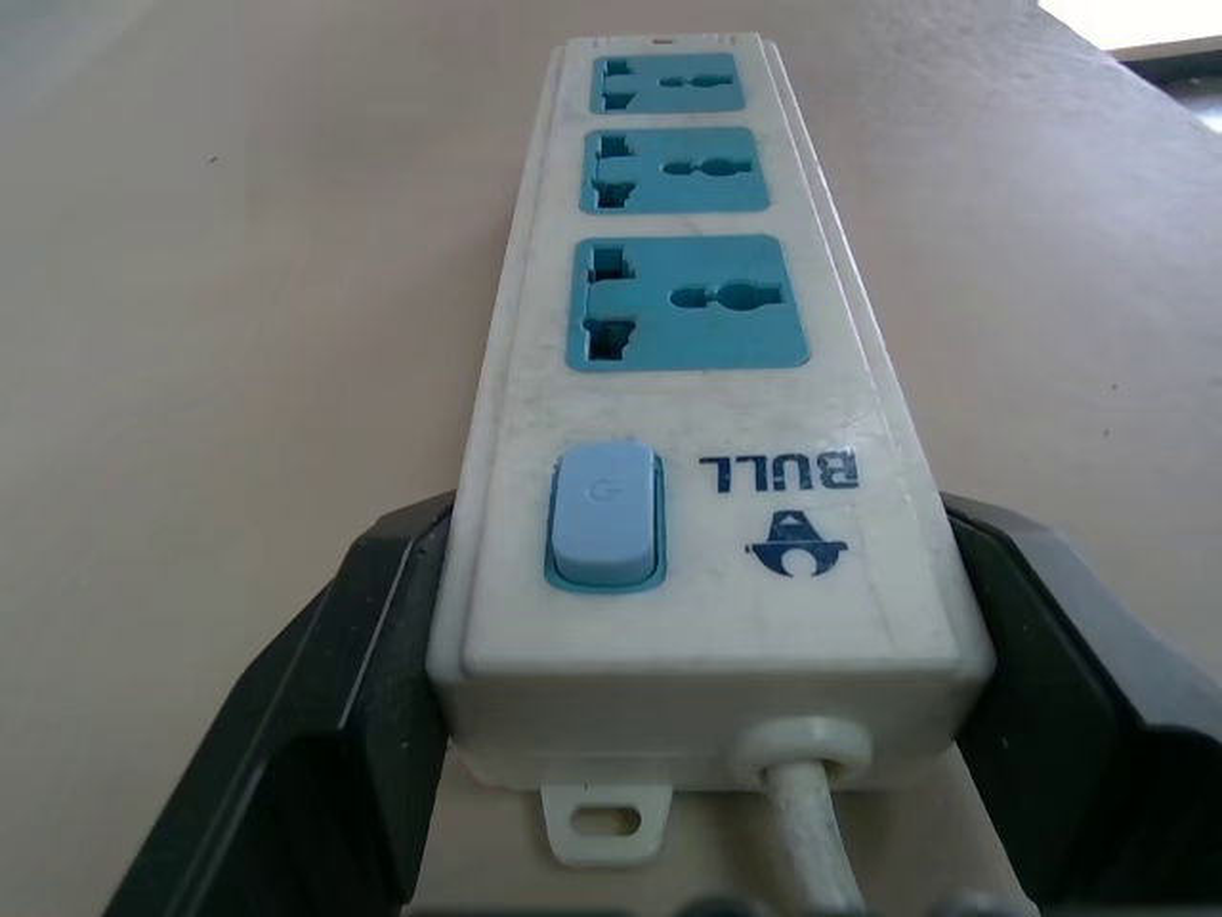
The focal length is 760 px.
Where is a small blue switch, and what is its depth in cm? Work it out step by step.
Location: (606, 514)
Opposite edges: (550, 514), (661, 514)
Apparent size = 661 - 550 = 111 px
Real size ≈ 1.2 cm
Depth = focal length * real size / apparent size = 760 * 1.2 / 111 = 8.2 cm
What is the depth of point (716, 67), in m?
0.174
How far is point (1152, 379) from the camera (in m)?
0.144
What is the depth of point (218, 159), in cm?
22.9
